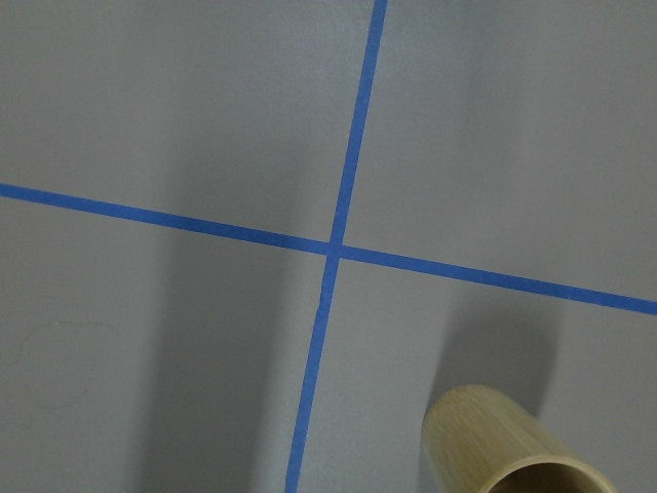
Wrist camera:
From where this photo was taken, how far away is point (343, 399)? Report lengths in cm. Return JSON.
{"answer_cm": 36.3}
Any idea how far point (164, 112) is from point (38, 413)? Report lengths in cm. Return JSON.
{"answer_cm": 25.5}
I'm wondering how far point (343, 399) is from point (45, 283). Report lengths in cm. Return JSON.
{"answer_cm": 24.8}
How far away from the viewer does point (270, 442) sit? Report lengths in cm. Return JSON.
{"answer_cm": 36.4}
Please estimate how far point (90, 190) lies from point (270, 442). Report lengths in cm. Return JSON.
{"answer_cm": 23.9}
